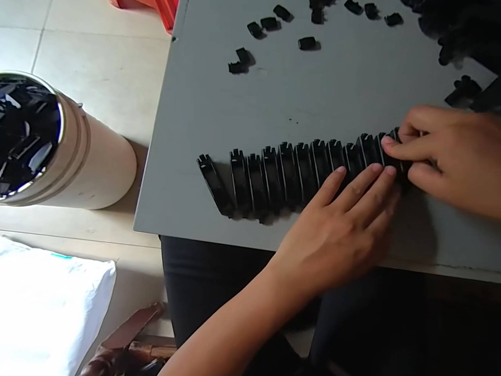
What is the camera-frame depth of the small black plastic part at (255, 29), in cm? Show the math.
Edge pixels: (249, 23), (260, 37)
Physical size across the line of sight ~ 2.2 cm
Size in pixels = sqrt((260 - 249)**2 + (37 - 23)**2) = 18 px
Focal length ~ 230 px
Depth = focal length * physical size / size in pixels = 230 * 2.2 / 18 = 28.1 cm
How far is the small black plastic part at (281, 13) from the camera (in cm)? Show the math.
Edge pixels: (274, 7), (290, 19)
Physical size across the line of sight ~ 2.6 cm
Size in pixels = sqrt((290 - 274)**2 + (19 - 7)**2) = 20 px
Depth = focal length * physical size / size in pixels = 230 * 2.6 / 20 = 29.9 cm
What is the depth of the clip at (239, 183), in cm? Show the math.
Edge pixels: (235, 148), (246, 218)
Physical size across the line of sight ~ 7.9 cm
Size in pixels = sqrt((246 - 235)**2 + (218 - 148)**2) = 71 px
Depth = focal length * physical size / size in pixels = 230 * 7.9 / 71 = 25.6 cm
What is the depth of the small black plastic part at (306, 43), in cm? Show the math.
Edge pixels: (298, 43), (316, 43)
Physical size across the line of sight ~ 2.3 cm
Size in pixels = 316 - 298 = 18 px
Depth = focal length * physical size / size in pixels = 230 * 2.3 / 18 = 29.4 cm
